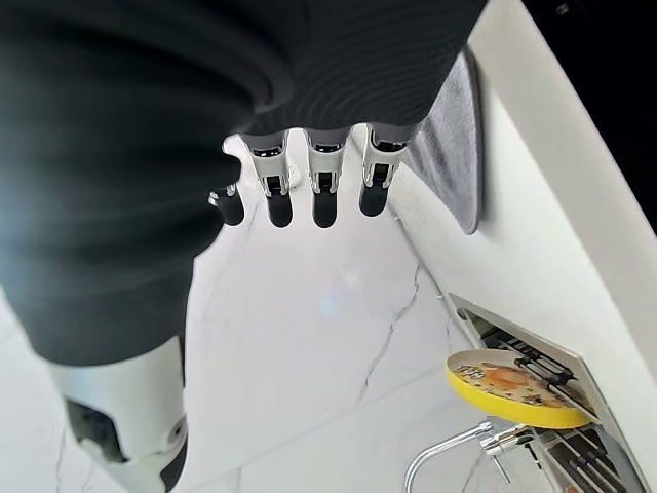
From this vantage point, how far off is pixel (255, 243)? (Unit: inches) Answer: Its depth is about 33.0 in.
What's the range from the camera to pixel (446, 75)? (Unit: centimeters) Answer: About 9.0 cm.
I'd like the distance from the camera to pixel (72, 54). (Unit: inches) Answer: The depth is 1.7 in.
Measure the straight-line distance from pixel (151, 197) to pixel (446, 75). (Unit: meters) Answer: Estimated: 0.084 m.
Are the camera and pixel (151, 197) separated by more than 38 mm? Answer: Yes.
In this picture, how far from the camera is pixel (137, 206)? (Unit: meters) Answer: It's about 0.058 m away.
